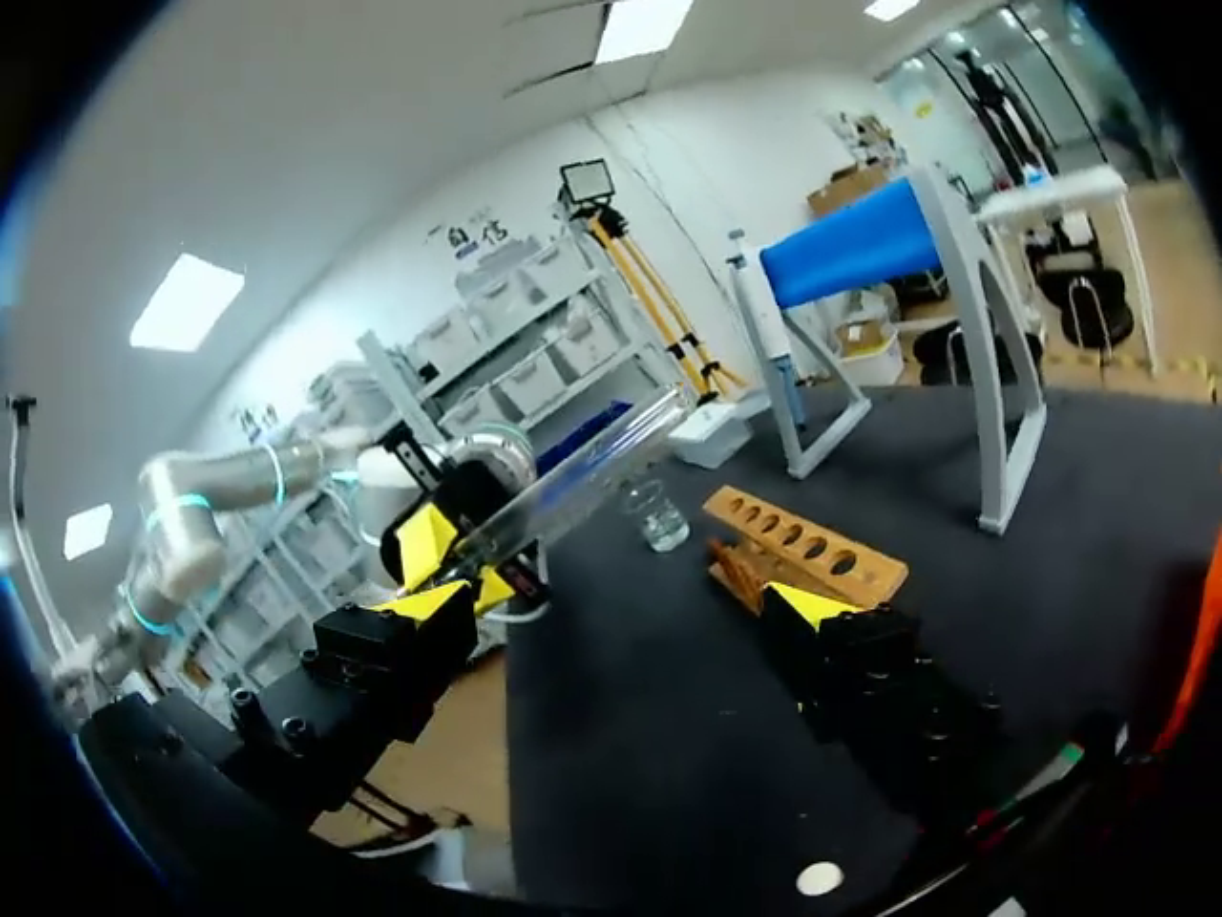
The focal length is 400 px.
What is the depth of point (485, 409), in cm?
177.4
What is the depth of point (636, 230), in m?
2.41
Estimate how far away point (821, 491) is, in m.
0.43
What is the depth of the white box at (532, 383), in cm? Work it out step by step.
Real span ~ 24.6 cm
Edges: (510, 399), (554, 369)
Apparent span = sqrt((554 - 510)**2 + (399 - 369)**2) = 53 px
Depth = focal length * real span / apparent span = 400 * 24.6 / 53 = 185.7 cm
